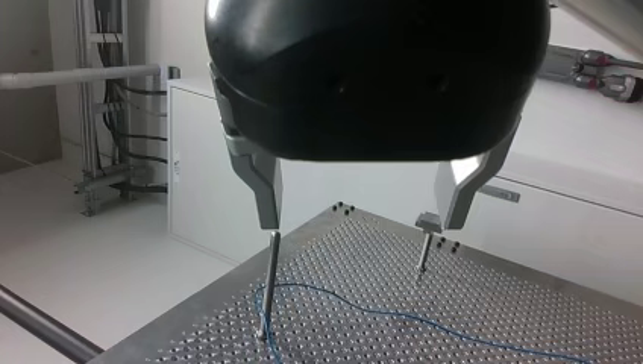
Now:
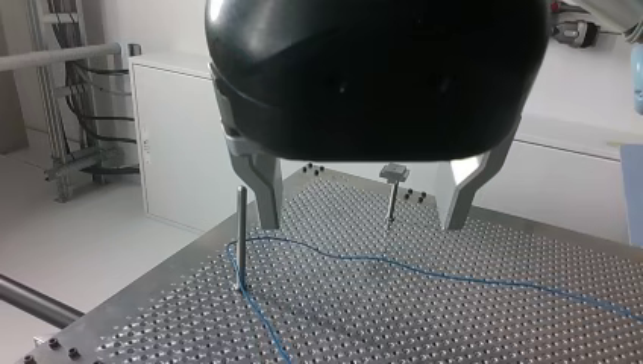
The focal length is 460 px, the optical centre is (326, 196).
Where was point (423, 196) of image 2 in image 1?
[457, 246]
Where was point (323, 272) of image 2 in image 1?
[350, 324]
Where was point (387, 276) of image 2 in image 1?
[418, 335]
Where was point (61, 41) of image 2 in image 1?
[104, 60]
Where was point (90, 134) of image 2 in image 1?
[122, 151]
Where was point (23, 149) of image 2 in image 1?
[56, 160]
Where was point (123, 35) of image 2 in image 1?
[164, 58]
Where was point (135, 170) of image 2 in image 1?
[163, 189]
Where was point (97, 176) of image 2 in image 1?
[125, 193]
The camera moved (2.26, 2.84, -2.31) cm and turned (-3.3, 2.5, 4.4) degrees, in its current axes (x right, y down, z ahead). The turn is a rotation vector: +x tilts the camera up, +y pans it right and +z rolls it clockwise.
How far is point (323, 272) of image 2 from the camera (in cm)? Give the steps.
Match in image 1: (350, 324)
Lens distortion: small
Without the rotation = (350, 324) rotated by (3.3, -2.5, -4.4) degrees = (338, 294)
Disparity in y = 294 - 272 = 22 px
Pixels from centre = 294 - 196 = 98 px
Depth = (focal length * move down - pixels from centre * move ahead) / disparity = (460 * 2.84 - 98 * (-2.31)) / 22 = (1306.4 - (-226.38)) / 22 = 1532.78 / 22 = 69.7 cm
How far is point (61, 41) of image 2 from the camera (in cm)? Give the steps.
Match in image 1: (104, 60)
Lens distortion: small
Without the rotation = (104, 60) rotated by (3.3, -2.5, -4.4) degrees = (63, 46)
Disparity in y = 46 - 41 = 5 px, too small to triangulate
Depth by eye: about 196.6 cm
